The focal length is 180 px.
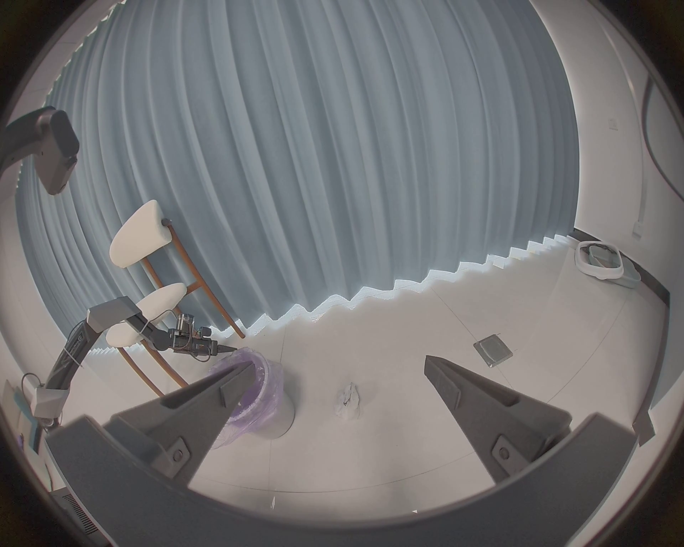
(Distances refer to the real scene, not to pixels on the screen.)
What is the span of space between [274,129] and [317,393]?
1.01 meters

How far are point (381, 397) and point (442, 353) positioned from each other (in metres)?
0.28

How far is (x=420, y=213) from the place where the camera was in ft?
2.55

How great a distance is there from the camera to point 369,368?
2.091ft

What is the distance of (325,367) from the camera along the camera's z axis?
2.229 ft

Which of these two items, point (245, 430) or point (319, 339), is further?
point (319, 339)

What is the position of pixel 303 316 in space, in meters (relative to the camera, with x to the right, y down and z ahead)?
(-0.208, 0.232, 0.992)

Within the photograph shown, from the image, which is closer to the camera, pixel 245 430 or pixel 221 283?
pixel 245 430

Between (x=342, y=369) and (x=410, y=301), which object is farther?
(x=410, y=301)

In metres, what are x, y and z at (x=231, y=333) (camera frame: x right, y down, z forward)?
(-0.666, 0.358, 0.980)

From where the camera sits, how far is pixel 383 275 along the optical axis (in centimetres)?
91.7

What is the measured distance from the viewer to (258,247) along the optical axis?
0.79 meters

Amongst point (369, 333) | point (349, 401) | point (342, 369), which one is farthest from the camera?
point (369, 333)

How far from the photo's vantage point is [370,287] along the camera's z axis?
1004 mm

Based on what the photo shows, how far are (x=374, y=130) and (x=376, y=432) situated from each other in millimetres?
1046

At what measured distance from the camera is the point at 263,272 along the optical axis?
0.84m

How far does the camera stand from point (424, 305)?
846 mm

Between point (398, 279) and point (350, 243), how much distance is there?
1.101 ft

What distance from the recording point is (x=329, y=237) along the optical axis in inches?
31.68

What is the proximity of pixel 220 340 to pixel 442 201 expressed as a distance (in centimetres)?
141.4

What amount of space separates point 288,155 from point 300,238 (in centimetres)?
35.3

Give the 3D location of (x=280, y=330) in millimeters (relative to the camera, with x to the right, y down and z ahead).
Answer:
(-321, 297, 925)

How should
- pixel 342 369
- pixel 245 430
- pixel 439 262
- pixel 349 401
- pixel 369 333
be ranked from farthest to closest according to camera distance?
pixel 439 262 > pixel 369 333 > pixel 342 369 > pixel 349 401 > pixel 245 430
